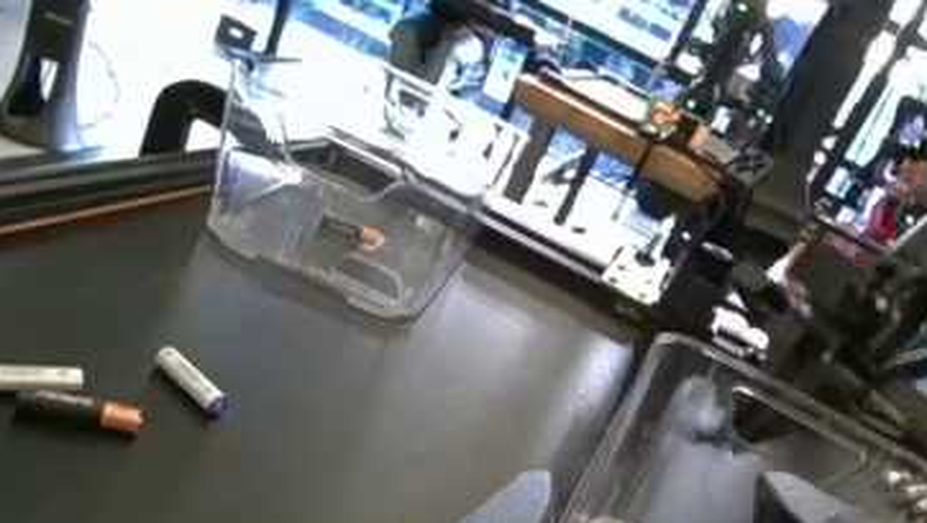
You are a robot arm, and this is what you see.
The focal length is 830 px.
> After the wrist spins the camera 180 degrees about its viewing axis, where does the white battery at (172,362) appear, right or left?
Right.
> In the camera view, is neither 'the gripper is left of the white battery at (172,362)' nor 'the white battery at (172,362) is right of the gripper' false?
No.
